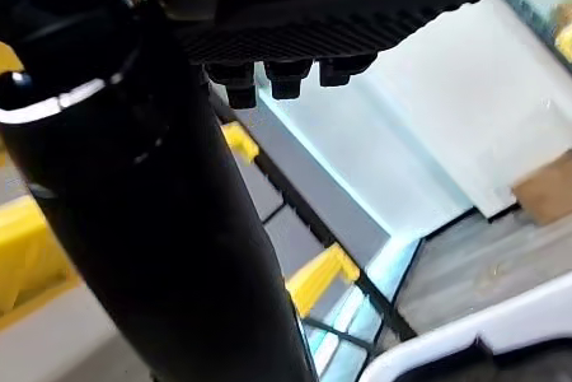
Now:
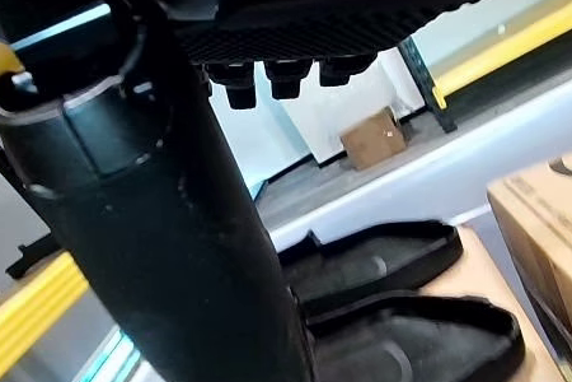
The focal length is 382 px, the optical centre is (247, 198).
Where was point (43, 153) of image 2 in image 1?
on the gripper
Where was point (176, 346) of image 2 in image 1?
on the gripper
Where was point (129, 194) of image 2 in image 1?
on the gripper
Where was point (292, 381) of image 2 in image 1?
on the gripper
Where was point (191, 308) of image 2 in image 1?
on the gripper
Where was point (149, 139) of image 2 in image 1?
on the gripper
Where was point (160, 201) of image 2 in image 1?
on the gripper
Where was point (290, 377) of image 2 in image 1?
on the gripper
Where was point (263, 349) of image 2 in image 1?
on the gripper
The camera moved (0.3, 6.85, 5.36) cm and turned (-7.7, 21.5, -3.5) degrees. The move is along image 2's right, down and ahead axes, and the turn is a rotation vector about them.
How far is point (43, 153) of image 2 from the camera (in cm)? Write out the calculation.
Same point in image 1: it moves with the camera, so can't triangulate
Depth by eye ≈ 5.0 cm
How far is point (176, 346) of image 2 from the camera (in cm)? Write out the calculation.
Same point in image 1: it moves with the camera, so can't triangulate
Depth by eye ≈ 6.4 cm
